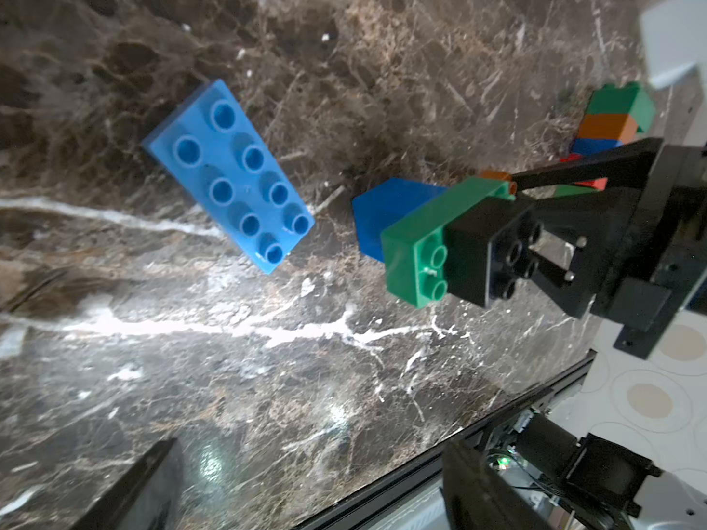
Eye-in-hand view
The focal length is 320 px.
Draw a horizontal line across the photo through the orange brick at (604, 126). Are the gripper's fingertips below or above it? below
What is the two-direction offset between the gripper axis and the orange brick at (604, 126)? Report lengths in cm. right 25.6 centimeters, up 6.9 centimeters
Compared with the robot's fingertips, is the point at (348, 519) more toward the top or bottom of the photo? bottom
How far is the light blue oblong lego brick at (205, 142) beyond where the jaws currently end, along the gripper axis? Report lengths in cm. 5.3 centimeters
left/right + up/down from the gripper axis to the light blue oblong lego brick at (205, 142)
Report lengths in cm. left 3.5 centimeters, up 7.6 centimeters
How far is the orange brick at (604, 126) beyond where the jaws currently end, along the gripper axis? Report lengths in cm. 24.2 centimeters
